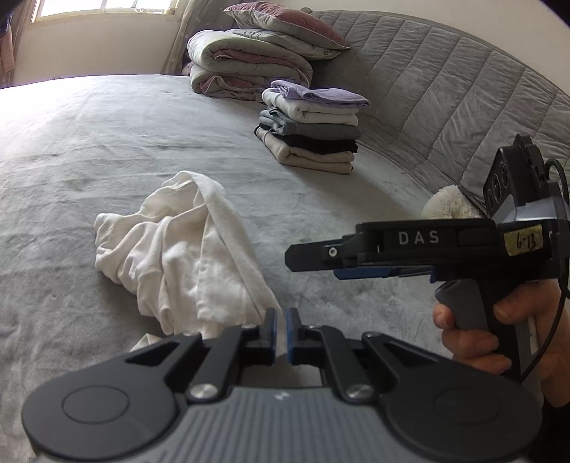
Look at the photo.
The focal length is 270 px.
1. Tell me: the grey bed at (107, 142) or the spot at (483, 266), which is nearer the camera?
spot at (483, 266)
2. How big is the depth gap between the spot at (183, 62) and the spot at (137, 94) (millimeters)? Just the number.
1042
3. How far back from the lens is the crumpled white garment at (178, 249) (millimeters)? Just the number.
203
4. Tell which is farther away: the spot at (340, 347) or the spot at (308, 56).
spot at (308, 56)
